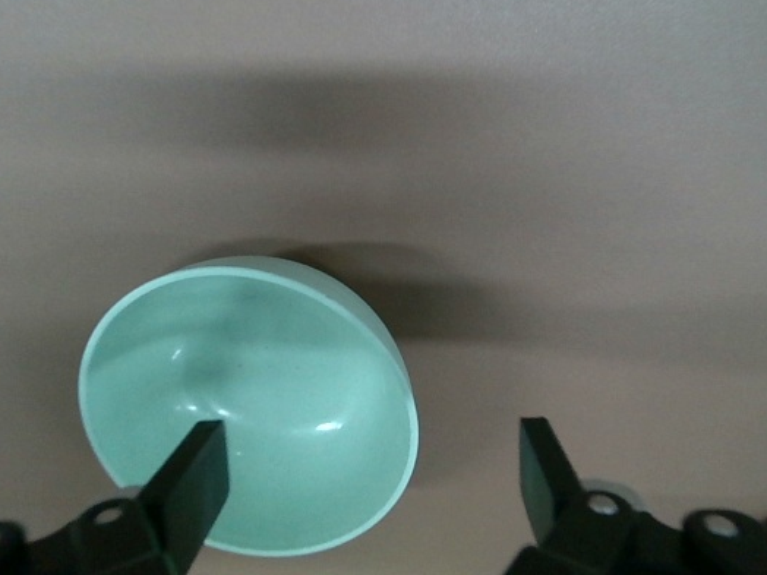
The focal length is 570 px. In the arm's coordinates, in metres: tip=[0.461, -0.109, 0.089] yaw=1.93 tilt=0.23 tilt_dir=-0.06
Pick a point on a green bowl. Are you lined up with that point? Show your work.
Green bowl: pixel (259, 344)
Spot straight below the gripper: (393, 344)
Gap right in the image ≈ -0.068 m
Gap up in the image ≈ -0.027 m
Image right, in the arm's axes = (cos(yaw), sin(yaw)) = (cos(1.93), sin(1.93)) = (-0.352, 0.936)
Image up, in the arm's axes = (-sin(yaw), cos(yaw)) = (-0.936, -0.352)
Move = gap right * image right + gap up * image up = -0.068 * (-0.352, 0.936) + (-0.027) * (-0.936, -0.352) = (0.049, -0.054) m
Goal = tip + move = (0.461, -0.109) + (0.049, -0.054) = (0.510, -0.163) m
Distance to move = sqrt(0.049^2 + (-0.054)^2) = 0.073 m
Lined up (within 0.02 m)? 0.073 >= 0.02, so no
